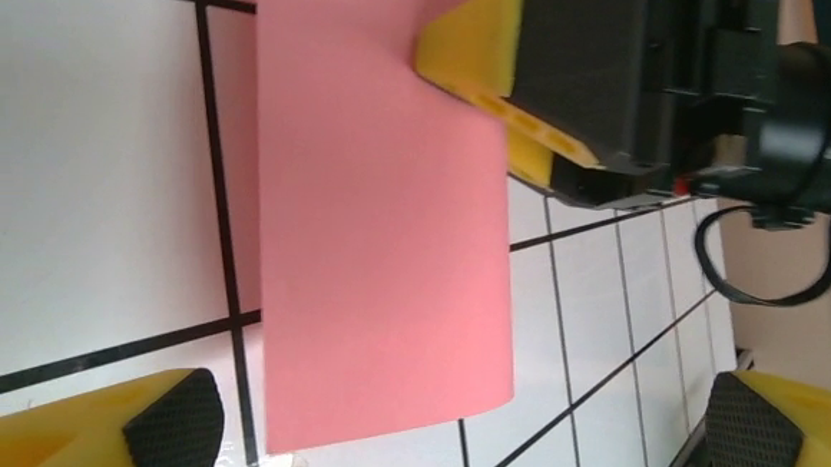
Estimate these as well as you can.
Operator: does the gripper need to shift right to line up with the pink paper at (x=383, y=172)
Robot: Nope.
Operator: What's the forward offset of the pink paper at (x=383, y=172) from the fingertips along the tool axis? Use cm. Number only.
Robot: 8.3
